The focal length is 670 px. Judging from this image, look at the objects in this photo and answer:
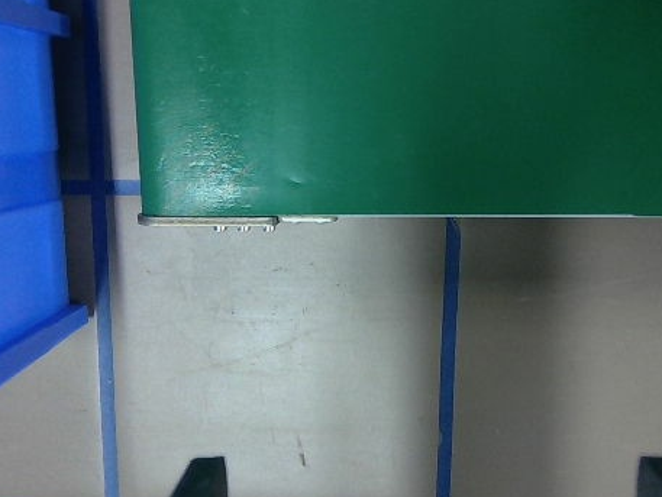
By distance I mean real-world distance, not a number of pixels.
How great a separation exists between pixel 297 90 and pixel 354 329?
0.581 ft

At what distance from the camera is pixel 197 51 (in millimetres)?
374

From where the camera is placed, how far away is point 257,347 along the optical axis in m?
0.48

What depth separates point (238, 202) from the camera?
0.39 metres

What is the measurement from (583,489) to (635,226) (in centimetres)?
19.5

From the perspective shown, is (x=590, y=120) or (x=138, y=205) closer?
(x=590, y=120)

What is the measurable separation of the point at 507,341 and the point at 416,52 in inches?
8.38

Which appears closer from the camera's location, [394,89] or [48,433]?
[394,89]

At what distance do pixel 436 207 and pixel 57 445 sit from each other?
32.8cm

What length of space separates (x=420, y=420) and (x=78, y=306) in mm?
249

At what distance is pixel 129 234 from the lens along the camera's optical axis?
0.47 meters

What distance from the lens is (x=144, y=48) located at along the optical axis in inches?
14.82

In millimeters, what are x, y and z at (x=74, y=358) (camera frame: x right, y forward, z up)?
(-179, 489, -77)

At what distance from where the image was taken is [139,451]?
1.639 feet

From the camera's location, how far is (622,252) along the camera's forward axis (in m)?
0.45

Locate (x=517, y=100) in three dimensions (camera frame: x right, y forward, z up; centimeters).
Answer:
(10.4, 36.5, 8.2)

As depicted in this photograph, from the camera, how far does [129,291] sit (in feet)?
1.56

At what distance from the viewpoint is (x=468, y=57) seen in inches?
14.29

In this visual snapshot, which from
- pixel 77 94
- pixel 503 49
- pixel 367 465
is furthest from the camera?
pixel 367 465

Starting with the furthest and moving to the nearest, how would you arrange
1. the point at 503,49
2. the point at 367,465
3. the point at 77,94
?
1. the point at 367,465
2. the point at 77,94
3. the point at 503,49

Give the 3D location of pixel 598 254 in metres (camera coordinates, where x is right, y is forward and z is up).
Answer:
(0.183, 0.447, -0.004)

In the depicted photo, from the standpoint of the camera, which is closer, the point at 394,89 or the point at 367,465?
the point at 394,89

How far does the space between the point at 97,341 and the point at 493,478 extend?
0.30m
